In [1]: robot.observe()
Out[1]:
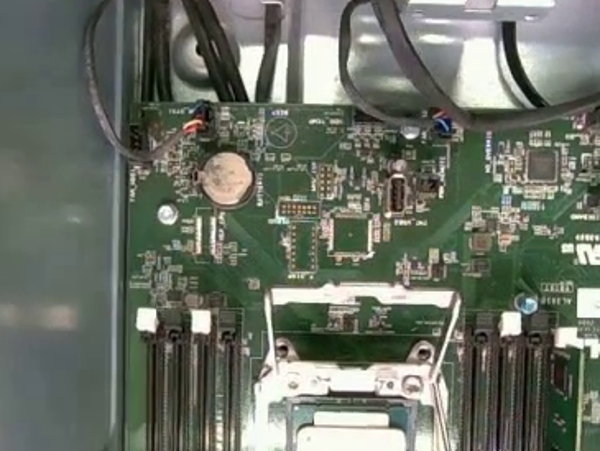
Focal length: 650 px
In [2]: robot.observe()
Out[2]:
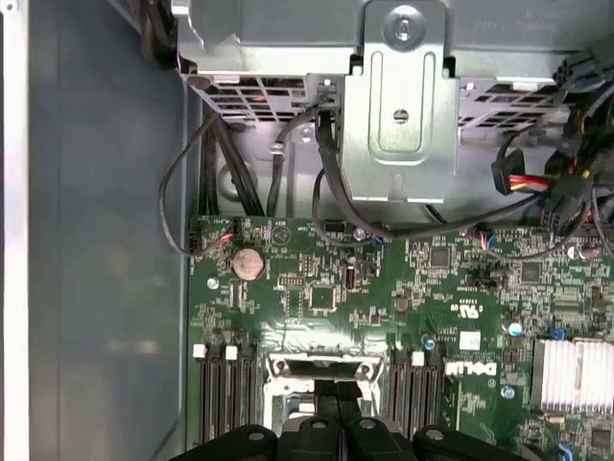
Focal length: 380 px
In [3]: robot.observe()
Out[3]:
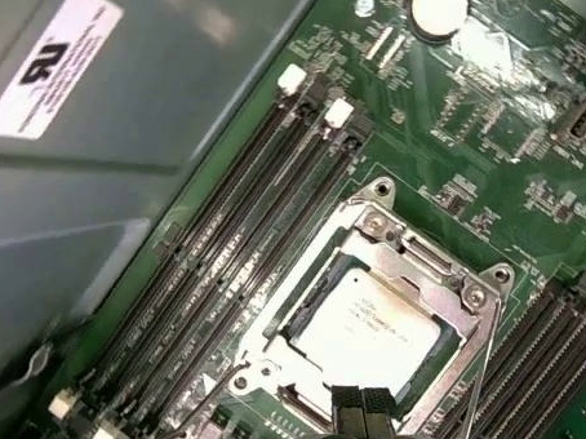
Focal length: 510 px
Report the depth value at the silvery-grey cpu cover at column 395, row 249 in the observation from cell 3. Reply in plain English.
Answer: Around 0.193 metres.
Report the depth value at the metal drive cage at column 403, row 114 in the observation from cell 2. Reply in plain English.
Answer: The metal drive cage at column 403, row 114 in the observation from cell 2 sits about 0.160 metres away.
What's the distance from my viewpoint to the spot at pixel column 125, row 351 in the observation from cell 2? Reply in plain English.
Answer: Estimated at 0.176 metres.
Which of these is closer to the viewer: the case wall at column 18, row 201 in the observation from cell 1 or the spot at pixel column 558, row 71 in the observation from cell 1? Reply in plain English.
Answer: Looks like the case wall at column 18, row 201 in the observation from cell 1.
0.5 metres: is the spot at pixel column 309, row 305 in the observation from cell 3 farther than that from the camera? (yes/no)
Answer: No.
